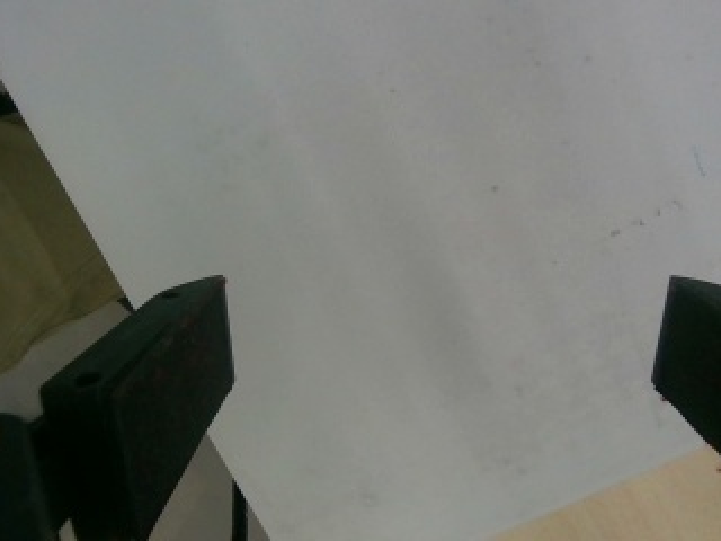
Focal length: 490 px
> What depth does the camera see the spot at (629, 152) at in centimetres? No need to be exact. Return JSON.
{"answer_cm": 20}
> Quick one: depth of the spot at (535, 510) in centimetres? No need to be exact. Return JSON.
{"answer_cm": 23}
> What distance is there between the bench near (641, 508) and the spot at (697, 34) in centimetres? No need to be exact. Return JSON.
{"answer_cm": 21}
